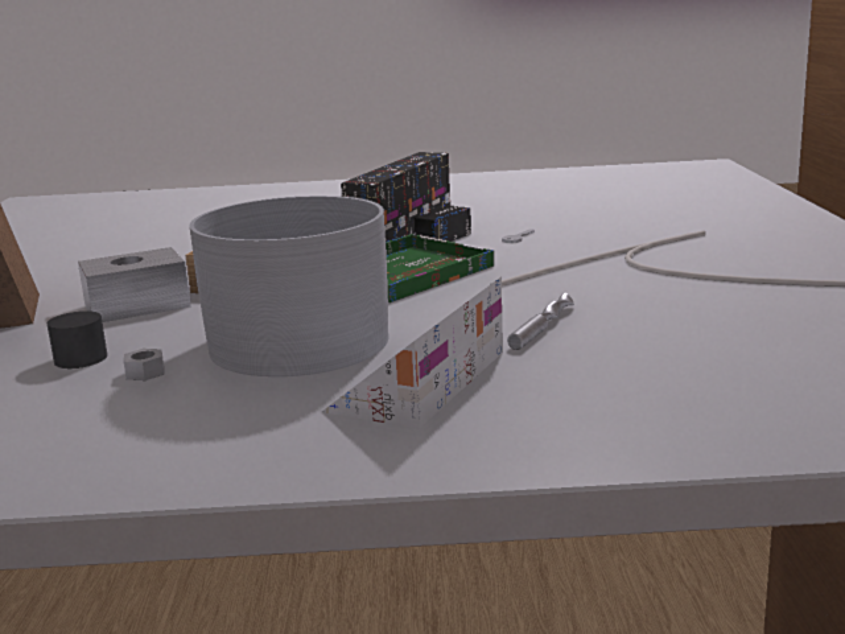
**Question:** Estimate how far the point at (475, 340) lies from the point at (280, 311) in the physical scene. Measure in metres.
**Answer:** 0.13 meters

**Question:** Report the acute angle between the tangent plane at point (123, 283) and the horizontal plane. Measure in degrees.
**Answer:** 90°

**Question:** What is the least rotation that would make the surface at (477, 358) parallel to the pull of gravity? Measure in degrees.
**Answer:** 0°

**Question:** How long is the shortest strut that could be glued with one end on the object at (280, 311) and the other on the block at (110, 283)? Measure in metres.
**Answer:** 0.08 meters

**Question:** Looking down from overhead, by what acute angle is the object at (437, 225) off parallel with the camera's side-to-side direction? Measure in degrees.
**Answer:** 51°

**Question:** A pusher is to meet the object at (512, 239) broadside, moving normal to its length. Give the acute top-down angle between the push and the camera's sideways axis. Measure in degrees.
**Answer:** 39°

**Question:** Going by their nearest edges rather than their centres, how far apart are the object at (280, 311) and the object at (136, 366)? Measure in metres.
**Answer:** 0.03 meters

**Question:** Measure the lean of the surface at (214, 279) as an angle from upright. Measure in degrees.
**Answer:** 1°

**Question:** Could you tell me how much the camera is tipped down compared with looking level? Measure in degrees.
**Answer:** 19°

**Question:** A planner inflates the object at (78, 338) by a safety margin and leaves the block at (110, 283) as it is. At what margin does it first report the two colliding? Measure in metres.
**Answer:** 0.06 meters

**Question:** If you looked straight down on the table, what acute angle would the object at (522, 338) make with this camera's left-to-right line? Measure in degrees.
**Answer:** 61°

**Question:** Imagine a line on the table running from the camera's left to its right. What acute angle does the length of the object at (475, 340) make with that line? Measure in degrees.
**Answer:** 64°

